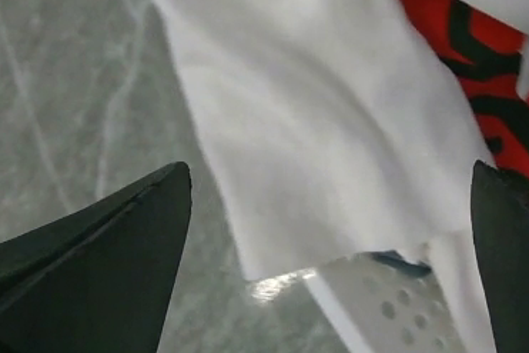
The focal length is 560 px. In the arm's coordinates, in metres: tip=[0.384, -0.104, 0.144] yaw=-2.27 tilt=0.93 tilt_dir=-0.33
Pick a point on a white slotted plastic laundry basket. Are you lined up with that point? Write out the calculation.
White slotted plastic laundry basket: at (388, 316)
Where the gripper would land if lowered straight down: (395, 156)
Gap right in the image ≈ -0.008 m
Gap up in the image ≈ -0.063 m
Image right, in the arm's axes = (cos(yaw), sin(yaw)) = (cos(-2.27), sin(-2.27)) = (-0.644, -0.765)
Image up, in the arm's axes = (-sin(yaw), cos(yaw)) = (0.765, -0.644)
Move = gap right × image right + gap up × image up = -0.008 × (-0.644, -0.765) + (-0.063) × (0.765, -0.644) = (-0.043, 0.047) m
Target = tip + move = (0.384, -0.104) + (-0.043, 0.047) = (0.341, -0.057) m
Distance to move = √((-0.043)² + 0.047²) = 0.064 m
Lined up (within 0.02 m)? 0.064 ≥ 0.02, so no
